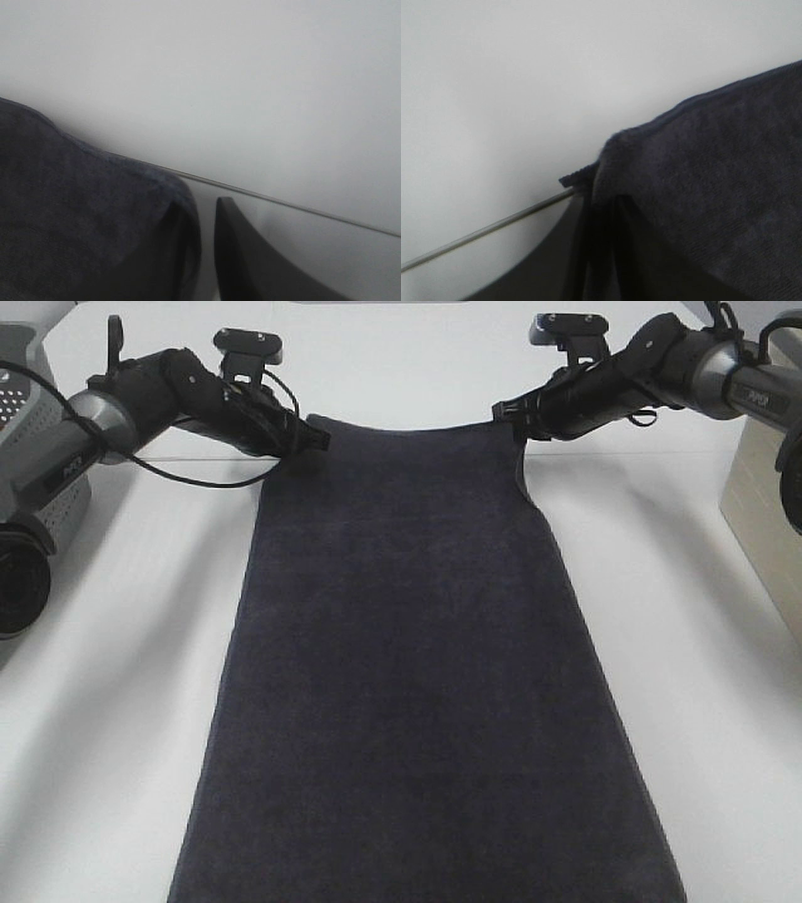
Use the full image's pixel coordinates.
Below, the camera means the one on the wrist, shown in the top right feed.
Align with the towel near (714, 176): left or right? -> right
Depth of the towel near (714, 176) from the viewer in mm? -> 185
